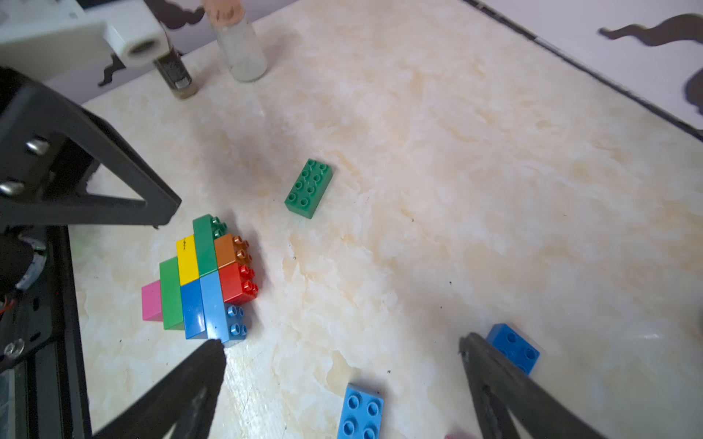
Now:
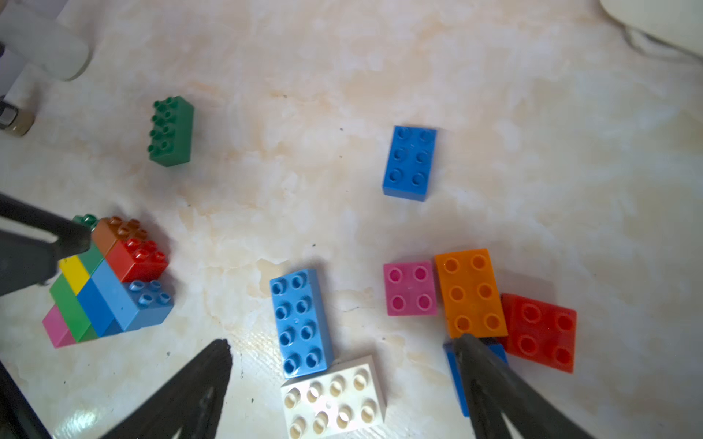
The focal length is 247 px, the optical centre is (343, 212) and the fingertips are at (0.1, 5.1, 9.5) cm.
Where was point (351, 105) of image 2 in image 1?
[466, 267]
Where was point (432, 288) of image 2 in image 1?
out of view
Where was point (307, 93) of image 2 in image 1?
[432, 230]
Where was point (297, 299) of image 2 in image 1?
[365, 423]
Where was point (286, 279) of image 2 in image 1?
[362, 397]
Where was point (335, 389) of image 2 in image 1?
out of view
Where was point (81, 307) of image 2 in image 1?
[181, 299]
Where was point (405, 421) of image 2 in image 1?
out of view
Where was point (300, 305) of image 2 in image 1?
[368, 433]
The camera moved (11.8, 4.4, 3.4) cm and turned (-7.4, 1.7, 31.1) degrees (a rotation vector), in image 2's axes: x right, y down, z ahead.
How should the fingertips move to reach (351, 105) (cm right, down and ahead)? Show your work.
Same point in image 1: (466, 267)
Lens distortion: small
With the camera's turn undone = (466, 267) rotated by (7.4, -1.7, -31.1) degrees = (459, 168)
Parallax in x = 459 - 351 = 108 px
Pixels from centre = 459 - 343 = 116 px
Depth = (focal length * move right - pixels from centre * move ahead) / parallax = (247 * 11.8 - 116 * 3.4) / 108 = (2914.6 - 394.4) / 108 = 2520.2 / 108 = 23.3 cm
Right of the camera ~ 0.7 cm
Down from the camera ~ -9.4 cm
Offset = (right, down, depth) - fingertips = (0.7, -9.4, 23.3) - (0.1, 5.1, 9.5) = (0.6, -14.5, 13.8) cm
Between the fingers? no
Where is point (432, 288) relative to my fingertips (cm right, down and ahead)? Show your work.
Same point in image 1: out of view, so can't triangulate
Depth by eye ~ 16.4 cm
Right of the camera ~ 5.9 cm
Down from the camera ~ 4.7 cm
Offset = (right, down, depth) - fingertips = (5.9, 4.7, 16.4) - (0.1, 5.1, 9.5) = (5.8, -0.4, 6.9) cm
Between the fingers? no
